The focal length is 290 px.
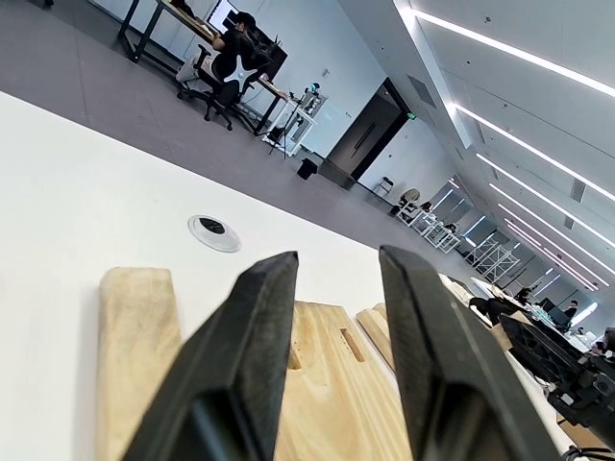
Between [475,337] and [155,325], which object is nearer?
[475,337]

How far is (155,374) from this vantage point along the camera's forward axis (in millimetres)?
157

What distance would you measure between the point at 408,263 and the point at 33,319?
209mm

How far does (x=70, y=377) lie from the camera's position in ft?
0.508

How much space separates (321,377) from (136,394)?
13.2cm

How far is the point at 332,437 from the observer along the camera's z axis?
19.9 centimetres

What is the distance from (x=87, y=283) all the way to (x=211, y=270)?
4.39 inches

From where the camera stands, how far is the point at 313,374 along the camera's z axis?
0.761 ft

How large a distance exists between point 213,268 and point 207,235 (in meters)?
0.050

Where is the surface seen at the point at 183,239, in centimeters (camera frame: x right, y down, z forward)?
(-15.2, -0.6, 31.2)

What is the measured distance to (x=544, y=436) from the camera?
1.82 inches

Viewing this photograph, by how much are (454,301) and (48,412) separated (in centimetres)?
19.0

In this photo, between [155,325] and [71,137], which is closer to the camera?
[155,325]

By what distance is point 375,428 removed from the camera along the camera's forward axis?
229 millimetres

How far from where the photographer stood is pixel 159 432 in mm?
46

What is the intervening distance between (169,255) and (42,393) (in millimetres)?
152

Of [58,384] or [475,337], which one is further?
[58,384]

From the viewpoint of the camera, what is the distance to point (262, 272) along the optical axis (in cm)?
7.5

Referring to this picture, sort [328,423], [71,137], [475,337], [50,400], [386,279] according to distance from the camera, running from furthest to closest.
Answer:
[71,137]
[328,423]
[50,400]
[386,279]
[475,337]

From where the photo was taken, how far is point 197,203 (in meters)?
0.378

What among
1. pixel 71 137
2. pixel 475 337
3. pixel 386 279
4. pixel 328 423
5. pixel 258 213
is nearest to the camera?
pixel 475 337

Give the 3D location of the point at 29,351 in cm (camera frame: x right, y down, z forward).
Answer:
(-15.4, 5.6, 15.0)

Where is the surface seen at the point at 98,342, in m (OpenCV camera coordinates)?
(-0.135, 0.058, 0.174)
